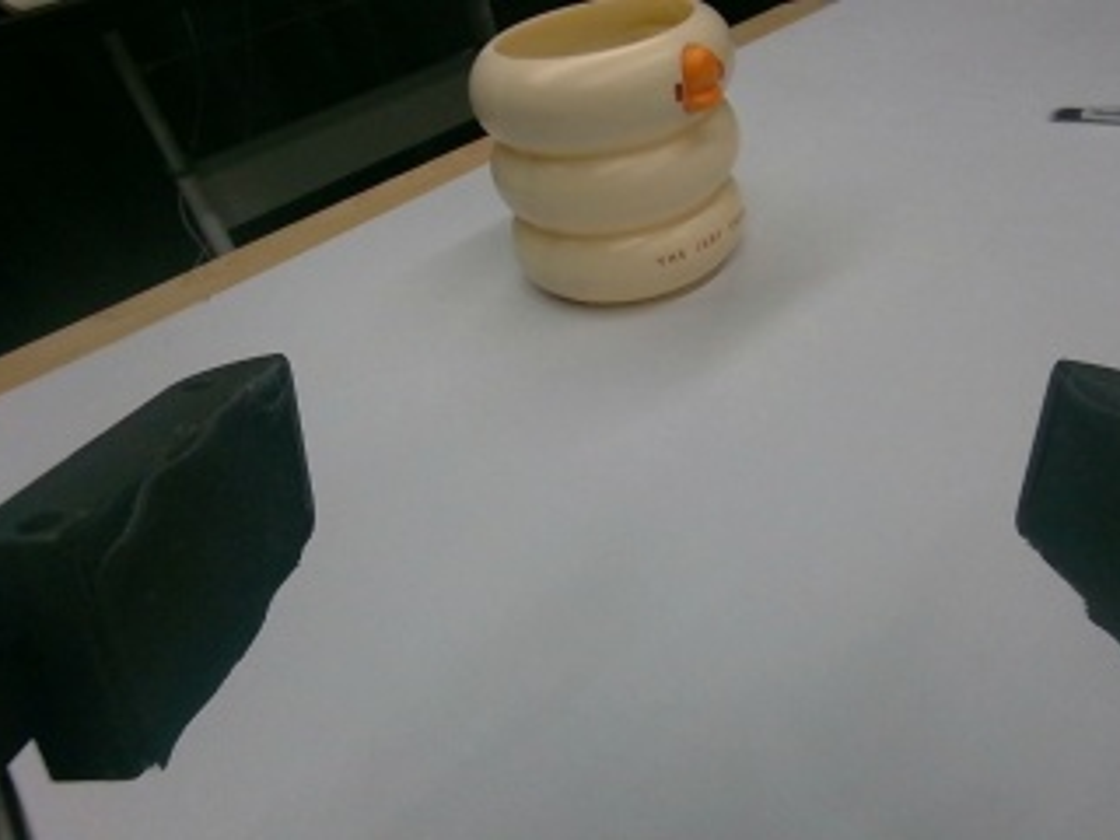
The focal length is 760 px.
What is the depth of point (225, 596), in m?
0.074
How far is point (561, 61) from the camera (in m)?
0.263
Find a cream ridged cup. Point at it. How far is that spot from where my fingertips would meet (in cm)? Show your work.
Where the fingertips would meet: at (680, 434), depth ≈ 11.2 cm
Cream ridged cup: at (600, 78), depth ≈ 25.9 cm
Ahead = object depth - fingertip depth = 25.9 - 11.2 = 14.7 cm
Right of the fingertips ≈ -1.4 cm
Down from the fingertips ≈ -11.9 cm
Distance = √(ahead² + right² + down²) = √(14.7² + (-1.4)² + (-11.9)²) = 19.0 cm
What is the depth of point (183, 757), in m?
0.191
